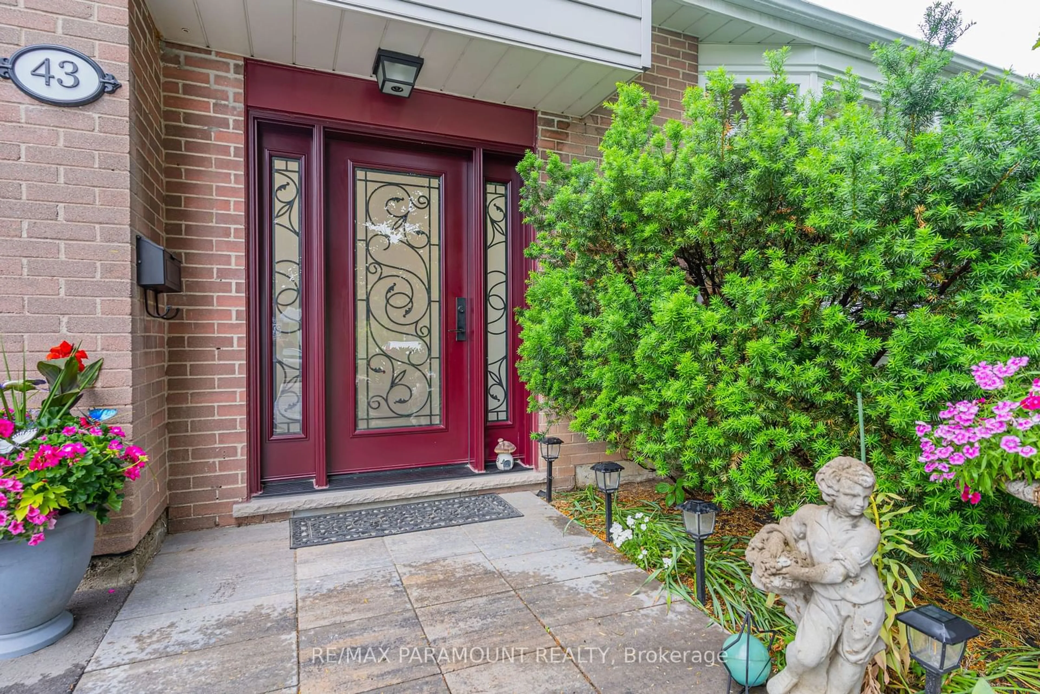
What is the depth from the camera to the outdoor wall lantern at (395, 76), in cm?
280.9
